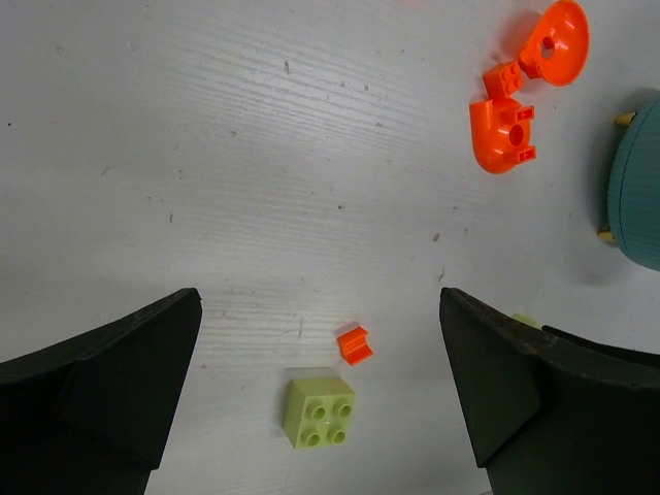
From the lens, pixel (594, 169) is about 31cm away.
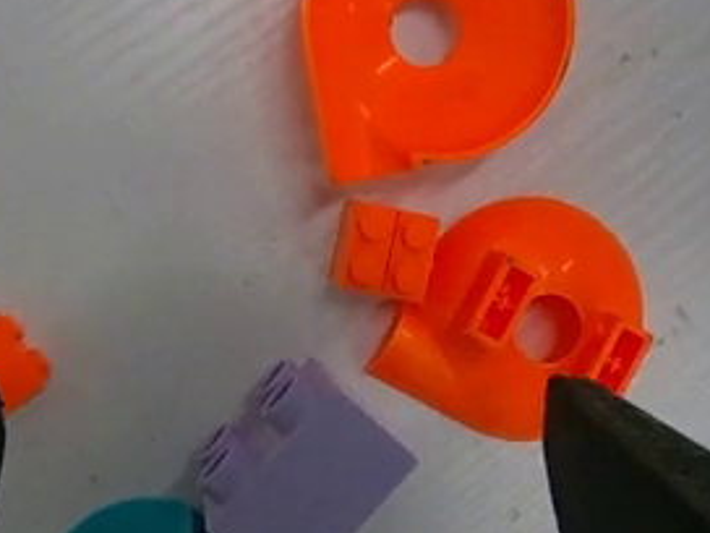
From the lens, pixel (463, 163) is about 20cm away.
